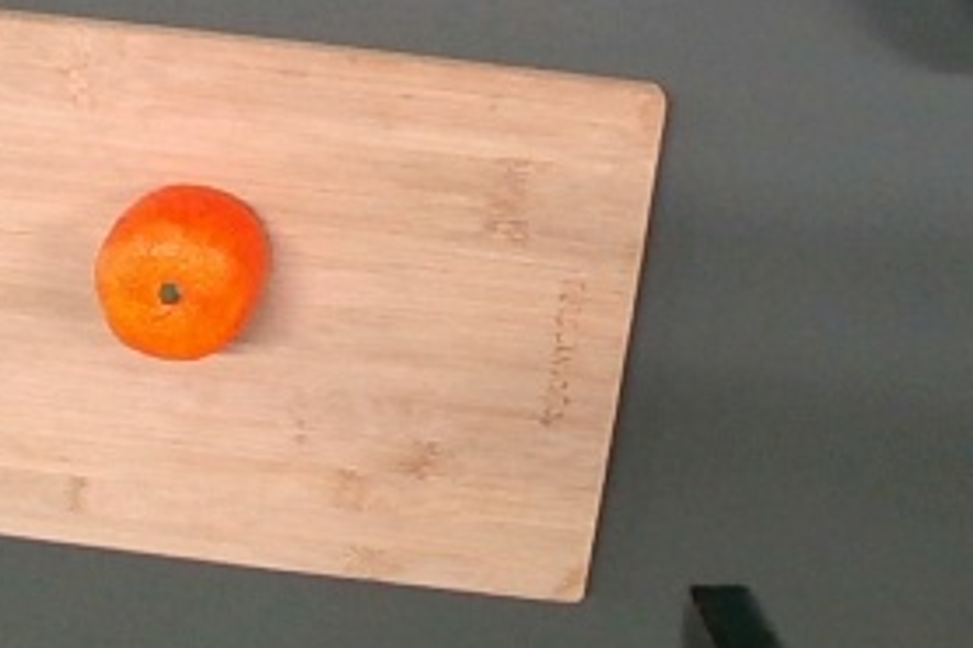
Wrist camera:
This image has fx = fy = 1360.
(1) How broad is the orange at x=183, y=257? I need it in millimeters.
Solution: ~63 millimeters
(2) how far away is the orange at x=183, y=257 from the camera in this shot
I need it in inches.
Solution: ~20.5 inches
